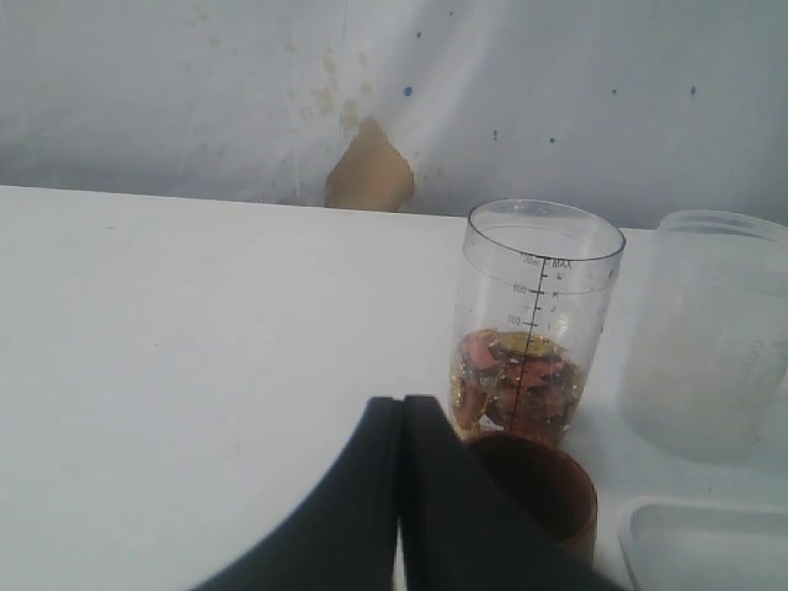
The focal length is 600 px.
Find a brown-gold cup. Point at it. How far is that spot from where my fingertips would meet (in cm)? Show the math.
Where the fingertips would meet: pixel (400, 430), depth: about 12.0 cm
Brown-gold cup: pixel (548, 486), depth: about 28.9 cm
Ahead = object depth - fingertip depth = 28.9 - 12.0 = 16.9 cm
Right of the fingertips: about 7.2 cm
Down from the fingertips: about 7.1 cm
Total distance = sqrt(ahead^2 + right^2 + down^2) = sqrt(16.9^2 + 7.2^2 + 7.1^2) = 19.7 cm
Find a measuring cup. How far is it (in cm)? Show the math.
Location: (536, 320)
Edge pixels: (454, 313), (601, 331)
Size in the image = sqrt((601 - 454)^2 + (331 - 313)^2) = 148 px
Real size: about 8.2 cm
Depth = focal length * real size / size in the image = 600 * 8.2 / 148 = 33.2 cm
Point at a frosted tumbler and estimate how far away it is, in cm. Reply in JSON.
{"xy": [720, 333], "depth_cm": 35.7}
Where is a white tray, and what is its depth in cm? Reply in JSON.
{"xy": [702, 542], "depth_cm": 33.7}
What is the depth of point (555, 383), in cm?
33.8
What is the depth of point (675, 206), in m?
0.783
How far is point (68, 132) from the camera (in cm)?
74.7
